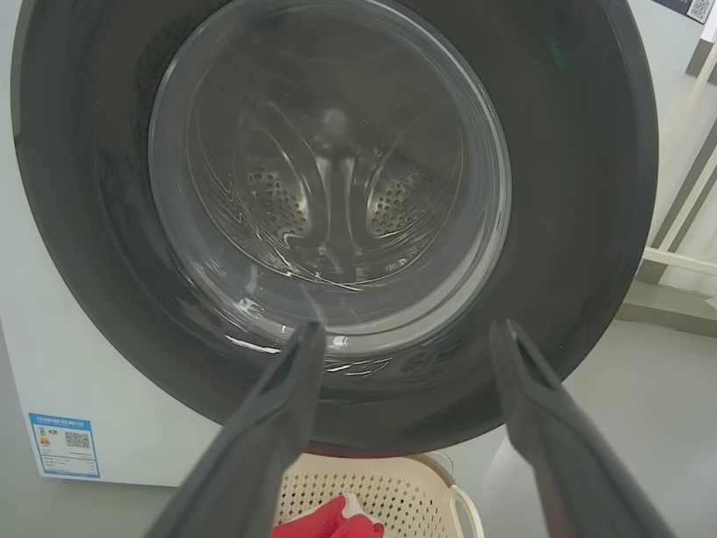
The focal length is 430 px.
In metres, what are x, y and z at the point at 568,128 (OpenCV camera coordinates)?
(0.160, -0.107, 0.311)

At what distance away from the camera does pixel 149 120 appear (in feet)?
1.29

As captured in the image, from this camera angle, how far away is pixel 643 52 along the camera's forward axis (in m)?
0.26

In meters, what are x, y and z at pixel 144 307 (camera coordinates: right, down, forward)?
(-0.204, 0.038, 0.432)

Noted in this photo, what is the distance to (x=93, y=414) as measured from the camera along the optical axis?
1.741 feet

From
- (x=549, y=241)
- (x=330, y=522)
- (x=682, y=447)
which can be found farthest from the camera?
(x=682, y=447)

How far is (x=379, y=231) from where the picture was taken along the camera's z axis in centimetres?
46.1

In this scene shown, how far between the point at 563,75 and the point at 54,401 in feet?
2.05

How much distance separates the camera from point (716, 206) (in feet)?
4.86

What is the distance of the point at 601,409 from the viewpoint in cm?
96.1

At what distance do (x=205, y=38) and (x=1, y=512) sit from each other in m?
0.63

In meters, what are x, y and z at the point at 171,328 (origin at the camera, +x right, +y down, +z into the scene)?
(-0.183, 0.060, 0.441)

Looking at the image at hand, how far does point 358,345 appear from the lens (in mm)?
460

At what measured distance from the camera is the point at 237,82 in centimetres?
39.8

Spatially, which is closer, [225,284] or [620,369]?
[225,284]

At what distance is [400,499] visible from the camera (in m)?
0.58

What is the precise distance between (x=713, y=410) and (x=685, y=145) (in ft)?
3.10

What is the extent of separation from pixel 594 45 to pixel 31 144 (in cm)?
42.7

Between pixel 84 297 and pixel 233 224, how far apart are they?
0.15 m

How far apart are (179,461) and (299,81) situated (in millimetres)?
490

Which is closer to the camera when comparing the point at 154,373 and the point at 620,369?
the point at 154,373

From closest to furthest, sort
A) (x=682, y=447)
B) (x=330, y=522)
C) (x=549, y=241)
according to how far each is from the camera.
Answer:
(x=549, y=241) → (x=330, y=522) → (x=682, y=447)

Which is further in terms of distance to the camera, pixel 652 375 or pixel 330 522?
pixel 652 375
